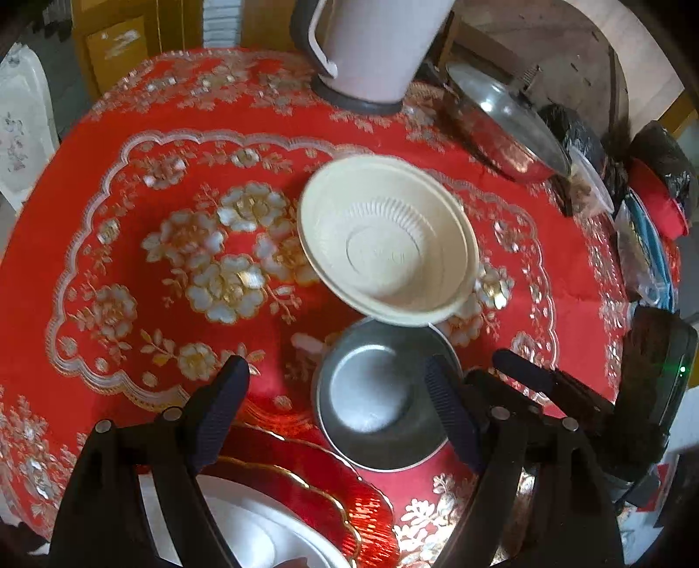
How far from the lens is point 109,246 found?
180 millimetres

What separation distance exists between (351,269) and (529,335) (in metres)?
0.223

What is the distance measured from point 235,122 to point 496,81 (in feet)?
1.470

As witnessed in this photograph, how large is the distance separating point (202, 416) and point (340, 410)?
0.405ft

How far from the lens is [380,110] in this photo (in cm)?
30.9

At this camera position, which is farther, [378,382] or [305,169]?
[305,169]

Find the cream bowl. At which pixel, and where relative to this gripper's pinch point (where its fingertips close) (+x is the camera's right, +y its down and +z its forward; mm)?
(387, 245), offset (46, -72, 107)

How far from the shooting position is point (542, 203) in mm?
355

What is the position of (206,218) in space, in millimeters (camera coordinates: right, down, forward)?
(-112, -59, 209)

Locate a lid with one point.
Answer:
[504,123]

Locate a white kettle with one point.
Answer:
[371,48]

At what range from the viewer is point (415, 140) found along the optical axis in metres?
0.311

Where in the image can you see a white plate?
(262, 533)

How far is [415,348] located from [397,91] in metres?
0.331

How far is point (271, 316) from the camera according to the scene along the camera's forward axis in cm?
19.7

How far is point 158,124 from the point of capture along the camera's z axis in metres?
0.236

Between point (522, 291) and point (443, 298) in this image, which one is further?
point (522, 291)

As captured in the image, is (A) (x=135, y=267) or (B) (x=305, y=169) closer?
(A) (x=135, y=267)

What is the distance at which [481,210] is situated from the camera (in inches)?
11.59

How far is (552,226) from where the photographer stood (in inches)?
13.42

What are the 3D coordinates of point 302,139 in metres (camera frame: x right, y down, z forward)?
(-0.037, -0.163, 0.266)

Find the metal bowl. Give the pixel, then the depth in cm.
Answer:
[380,398], 18.8 cm

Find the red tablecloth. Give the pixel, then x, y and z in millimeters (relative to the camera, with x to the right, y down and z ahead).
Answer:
(131, 184), at (-211, -105, 204)
